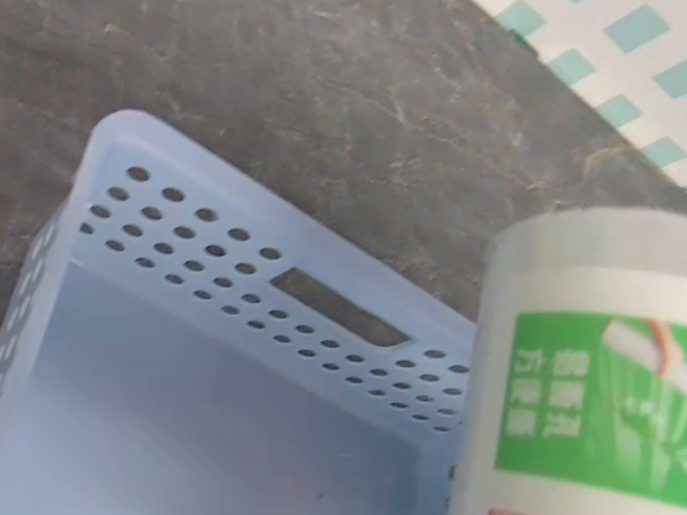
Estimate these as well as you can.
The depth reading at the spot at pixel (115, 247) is 27.1 cm.
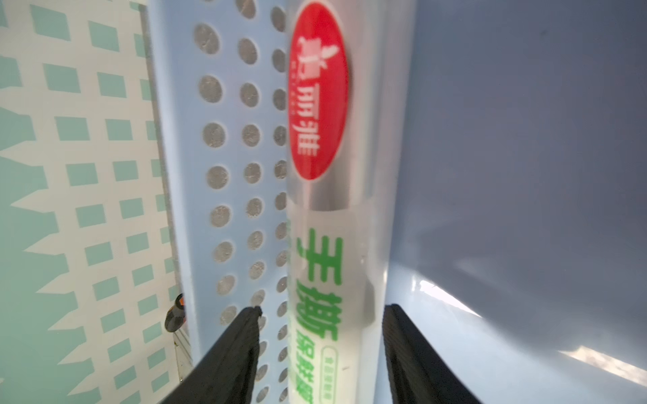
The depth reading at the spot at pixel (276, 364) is 13.4 cm.
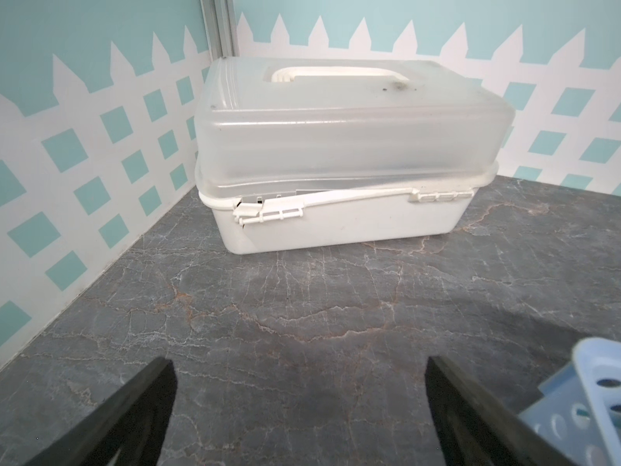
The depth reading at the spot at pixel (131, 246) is 26.7 cm.
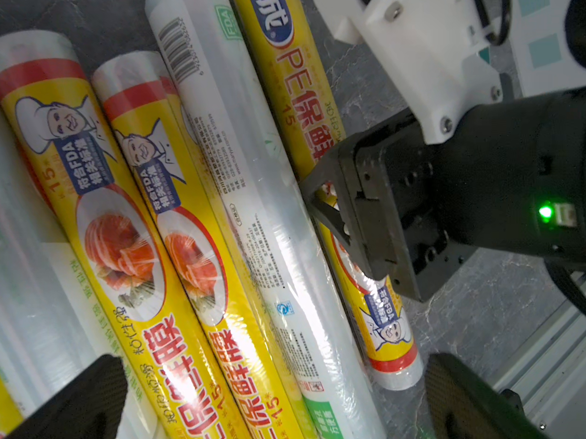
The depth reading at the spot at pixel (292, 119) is 19.8 cm.
